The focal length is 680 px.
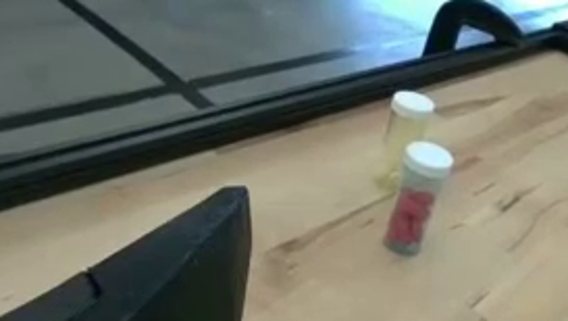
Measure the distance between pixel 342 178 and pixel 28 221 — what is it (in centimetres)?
19.3

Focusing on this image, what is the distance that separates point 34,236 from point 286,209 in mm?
139

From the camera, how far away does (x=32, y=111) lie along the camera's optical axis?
1.921 metres

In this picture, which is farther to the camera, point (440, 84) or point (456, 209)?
point (440, 84)

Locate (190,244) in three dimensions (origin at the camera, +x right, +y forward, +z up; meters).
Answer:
(-0.011, 0.085, -0.010)

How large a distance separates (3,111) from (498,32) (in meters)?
1.544

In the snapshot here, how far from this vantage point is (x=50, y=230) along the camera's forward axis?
1.205 ft

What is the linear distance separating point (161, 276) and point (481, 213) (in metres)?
0.397

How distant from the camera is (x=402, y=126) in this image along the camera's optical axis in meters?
0.459

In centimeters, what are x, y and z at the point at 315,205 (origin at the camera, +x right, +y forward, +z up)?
(2.0, 42.2, -2.7)

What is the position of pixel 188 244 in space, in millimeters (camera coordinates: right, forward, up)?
(-11, 85, -10)

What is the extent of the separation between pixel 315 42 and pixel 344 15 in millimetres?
396

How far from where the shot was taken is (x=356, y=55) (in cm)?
262.9

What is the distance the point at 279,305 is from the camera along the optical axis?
1.137ft

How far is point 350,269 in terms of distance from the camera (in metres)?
0.377

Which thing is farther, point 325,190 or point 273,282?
point 325,190

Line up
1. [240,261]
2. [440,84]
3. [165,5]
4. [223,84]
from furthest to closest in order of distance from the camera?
[165,5], [223,84], [440,84], [240,261]

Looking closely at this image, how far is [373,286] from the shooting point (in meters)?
0.369

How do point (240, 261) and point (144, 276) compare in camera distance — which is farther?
point (240, 261)

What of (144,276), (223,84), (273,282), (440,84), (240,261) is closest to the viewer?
(144,276)

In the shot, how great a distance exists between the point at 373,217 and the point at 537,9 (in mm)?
3061

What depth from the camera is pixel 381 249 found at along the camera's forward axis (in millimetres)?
396

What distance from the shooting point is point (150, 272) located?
7.8 centimetres
